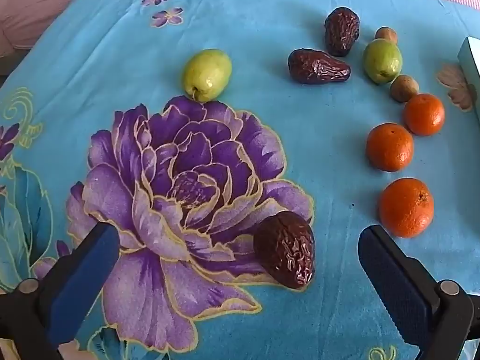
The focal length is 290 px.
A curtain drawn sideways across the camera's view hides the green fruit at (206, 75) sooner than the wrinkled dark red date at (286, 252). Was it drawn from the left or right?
Left.
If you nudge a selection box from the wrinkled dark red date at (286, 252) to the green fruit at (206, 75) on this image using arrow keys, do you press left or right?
Left.
